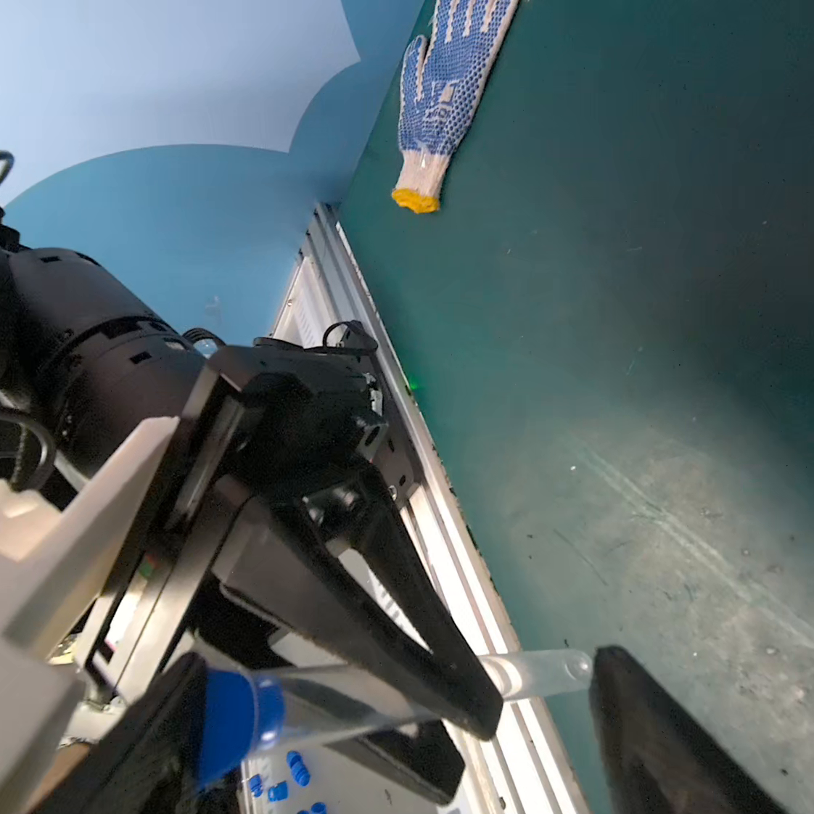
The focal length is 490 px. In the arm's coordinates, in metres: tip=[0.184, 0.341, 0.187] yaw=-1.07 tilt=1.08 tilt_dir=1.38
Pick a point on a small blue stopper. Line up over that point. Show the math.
Small blue stopper: pixel (240, 716)
Spot straight below the gripper: (764, 581)
Gap right in the image ≈ -0.014 m
Gap up in the image ≈ -0.005 m
Image right, in the arm's axes = (cos(yaw), sin(yaw)) = (cos(-1.07), sin(-1.07)) = (0.480, -0.877)
Image up, in the arm's axes = (-sin(yaw), cos(yaw)) = (0.877, 0.480)
Move = gap right × image right + gap up × image up = -0.014 × (0.480, -0.877) + (-0.005) × (0.877, 0.480) = (-0.011, 0.010) m
Goal = tip + move = (0.184, 0.341) + (-0.011, 0.010) = (0.173, 0.351) m
Length of the move = √((-0.011)² + 0.010²) = 0.015 m
Lined up already (within 0.02 m)? 0.015 < 0.02, so yes
